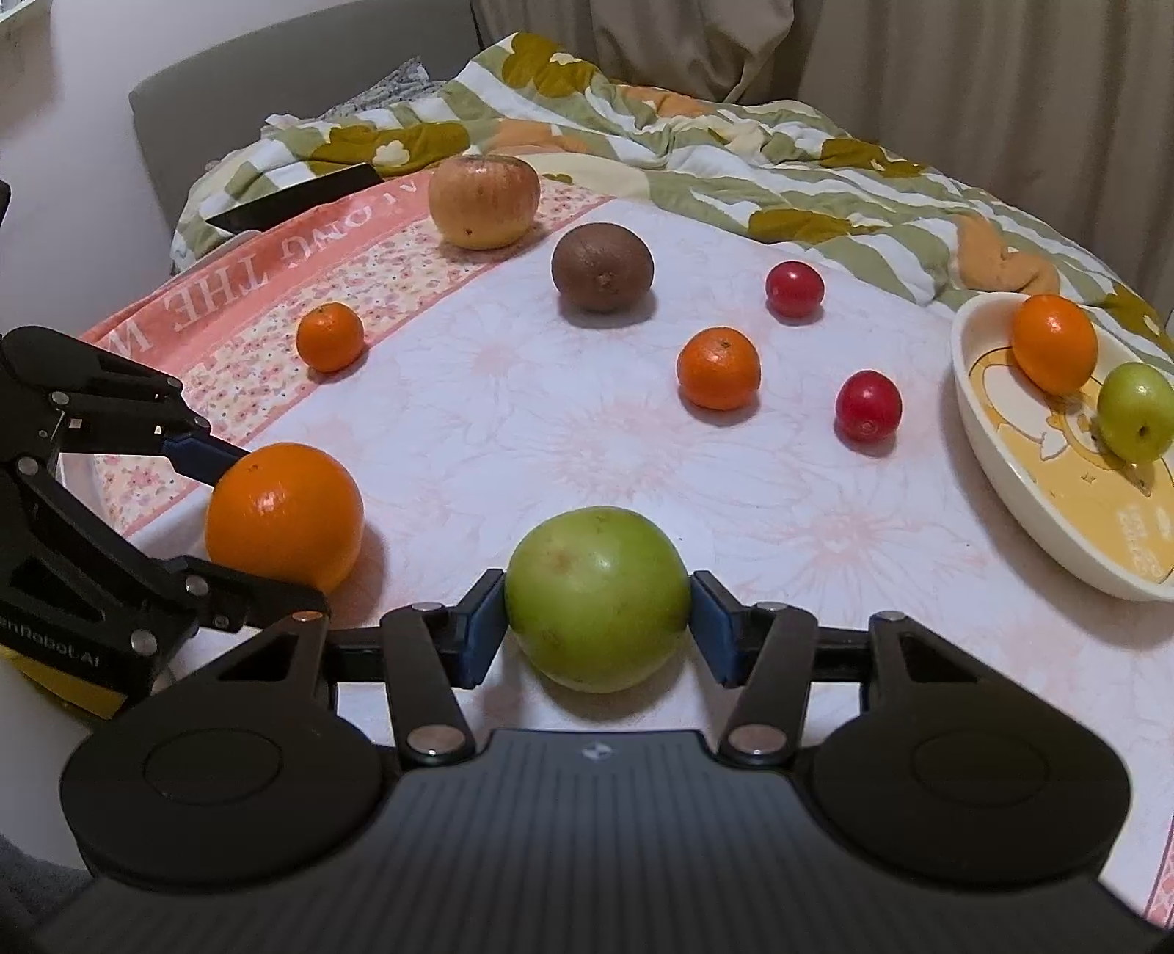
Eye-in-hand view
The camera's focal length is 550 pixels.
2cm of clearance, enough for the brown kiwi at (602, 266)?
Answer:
No
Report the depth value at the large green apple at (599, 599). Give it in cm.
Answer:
Close to 12cm.
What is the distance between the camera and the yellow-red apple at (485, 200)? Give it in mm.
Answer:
Around 297mm.
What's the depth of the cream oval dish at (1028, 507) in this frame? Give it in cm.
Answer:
16cm, roughly.
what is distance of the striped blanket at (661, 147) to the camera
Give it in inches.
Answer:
It's roughly 35in from the lens.
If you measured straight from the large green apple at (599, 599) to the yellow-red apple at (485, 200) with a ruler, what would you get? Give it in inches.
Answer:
roughly 10in
